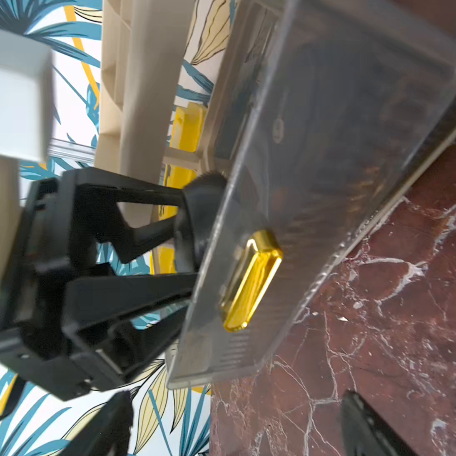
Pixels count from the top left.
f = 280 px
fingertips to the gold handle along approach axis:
1.3 inches
